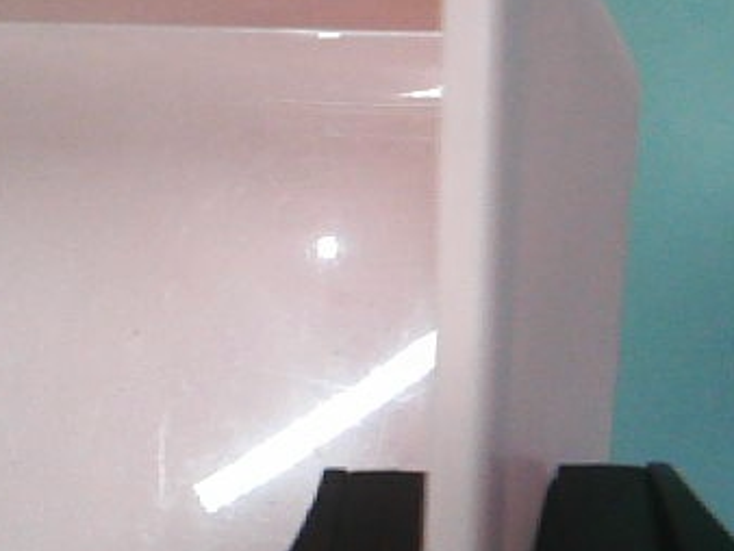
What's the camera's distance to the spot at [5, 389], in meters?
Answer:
Somewhere near 0.207 meters.
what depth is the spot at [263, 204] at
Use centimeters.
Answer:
I'd estimate 19.7 centimeters.
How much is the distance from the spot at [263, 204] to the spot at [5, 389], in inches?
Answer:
Looks like 2.3 inches.
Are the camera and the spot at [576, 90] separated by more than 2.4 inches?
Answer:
Yes.
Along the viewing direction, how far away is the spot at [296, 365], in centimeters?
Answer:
Roughly 19.3 centimeters from the viewpoint.
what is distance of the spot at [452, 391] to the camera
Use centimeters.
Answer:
9.3 centimeters or so.
